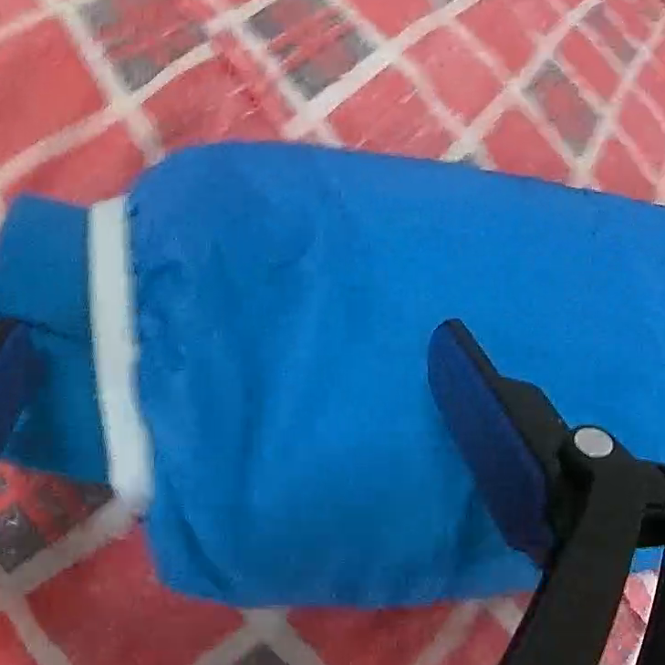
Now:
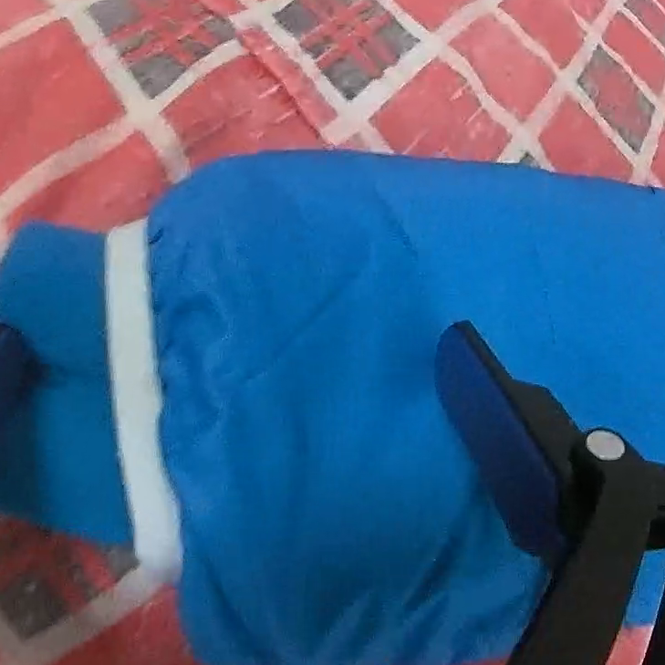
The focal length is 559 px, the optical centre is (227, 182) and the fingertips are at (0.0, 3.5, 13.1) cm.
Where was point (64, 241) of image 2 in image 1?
[53, 214]
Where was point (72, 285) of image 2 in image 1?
[60, 253]
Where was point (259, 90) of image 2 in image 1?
[229, 89]
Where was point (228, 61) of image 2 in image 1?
[203, 61]
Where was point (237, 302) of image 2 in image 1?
[201, 268]
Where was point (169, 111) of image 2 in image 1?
[148, 104]
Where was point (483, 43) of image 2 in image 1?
[437, 52]
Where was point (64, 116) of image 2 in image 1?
[54, 104]
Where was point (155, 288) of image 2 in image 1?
[133, 255]
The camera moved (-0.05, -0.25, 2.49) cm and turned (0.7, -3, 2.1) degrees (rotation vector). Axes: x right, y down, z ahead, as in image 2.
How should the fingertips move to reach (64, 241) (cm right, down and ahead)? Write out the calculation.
Match in image 1: (53, 214)
Lens distortion: small
Corrected for the turn = (53, 214) rotated by (-0.7, 3, -2.1) degrees = (86, 226)
Shift in x = 86 - 64 = 22 px
Pixels from centre = 86 - 227 = -141 px
Depth = (focal length * move right - pixels from centre * move ahead) / shift = (559 * (-0.05) - (-141) * 2.49) / 22 = (-27.95 - (-351.09)) / 22 = 323.14 / 22 = 14.7 cm
Right of the camera = (x - centre x) * depth / focal length = (64 - 227) * 14.7 / 559 = -4.3 cm
Down from the camera = (y - centre y) * depth / focal length = (241 - 182) * 14.7 / 559 = 1.6 cm
From the fingertips = (right, down, depth) - fingertips = (-4.3, 1.6, 14.7) - (0.0, 3.5, 13.1) = (-4.3, -1.9, 1.6) cm
Would closing now pinch that exact spot? no
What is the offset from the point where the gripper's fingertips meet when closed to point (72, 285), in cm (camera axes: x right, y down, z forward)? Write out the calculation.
Match in image 1: (60, 253)
Lens distortion: small
Corrected for the turn = (60, 253) rotated by (-0.7, 3, -2.1) degrees = (94, 264)
Shift in x = 94 - 72 = 22 px
Pixels from centre = 94 - 227 = -133 px
Depth = (focal length * move right - pixels from centre * move ahead) / shift = (559 * (-0.05) - (-133) * 2.49) / 22 = (-27.95 - (-331.17)) / 22 = 303.22 / 22 = 13.8 cm
Right of the camera: about -4.0 cm
Down from the camera: about 2.6 cm
From the fingertips = (right, down, depth) - fingertips = (-4.0, 2.6, 13.8) - (0.0, 3.5, 13.1) = (-4.0, -0.9, 0.7) cm
Would closing now pinch that exact spot? maybe
